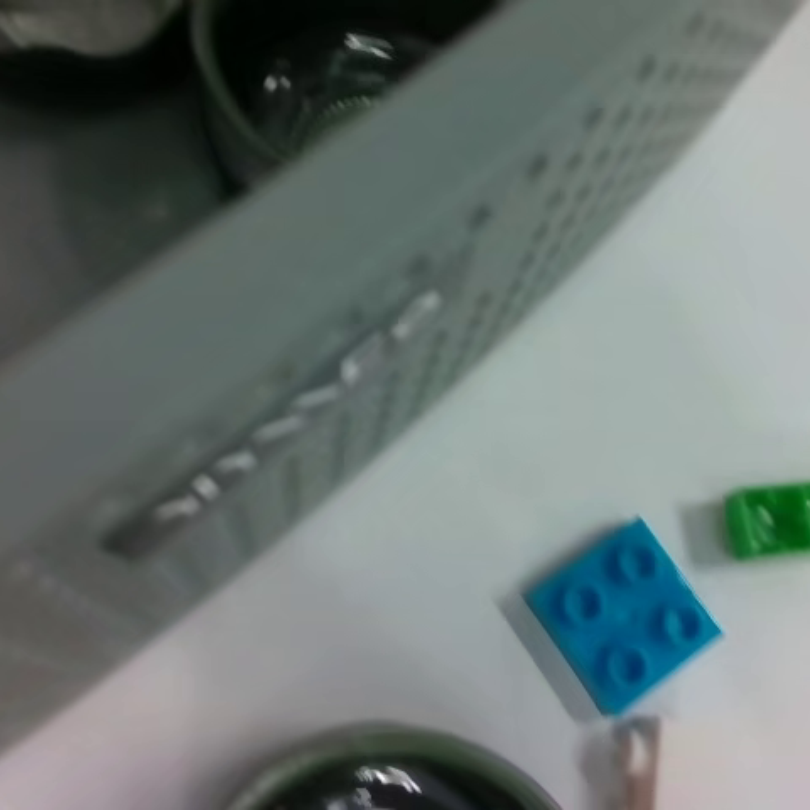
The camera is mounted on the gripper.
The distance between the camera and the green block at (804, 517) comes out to 9 inches.
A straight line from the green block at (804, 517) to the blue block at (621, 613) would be 2 inches long.
